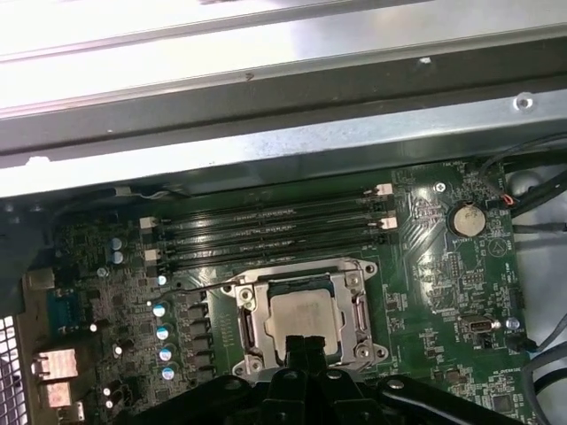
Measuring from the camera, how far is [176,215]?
9.12 inches

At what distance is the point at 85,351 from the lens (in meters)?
0.22

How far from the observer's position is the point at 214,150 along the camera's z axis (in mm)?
83

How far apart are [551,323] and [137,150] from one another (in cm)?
28.5

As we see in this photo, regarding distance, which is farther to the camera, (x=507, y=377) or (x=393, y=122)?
(x=507, y=377)

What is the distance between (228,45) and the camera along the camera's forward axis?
0.26 metres

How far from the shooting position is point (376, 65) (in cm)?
8.0

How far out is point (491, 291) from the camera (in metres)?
0.23

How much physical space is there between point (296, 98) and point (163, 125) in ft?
0.10

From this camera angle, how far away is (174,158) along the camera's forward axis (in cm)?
8.3

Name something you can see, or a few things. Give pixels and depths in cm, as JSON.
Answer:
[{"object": "cpu cover", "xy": [303, 270], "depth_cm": 22.8}]

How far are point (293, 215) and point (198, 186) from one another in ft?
0.21

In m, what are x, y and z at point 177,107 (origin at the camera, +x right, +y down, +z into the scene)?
(-0.024, -0.025, 0.081)

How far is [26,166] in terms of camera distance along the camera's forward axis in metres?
0.08

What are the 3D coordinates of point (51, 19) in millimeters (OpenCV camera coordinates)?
(-171, -146, 258)

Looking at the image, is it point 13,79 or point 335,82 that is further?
point 13,79

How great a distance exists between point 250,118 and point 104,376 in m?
0.23

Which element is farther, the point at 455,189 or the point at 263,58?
the point at 263,58
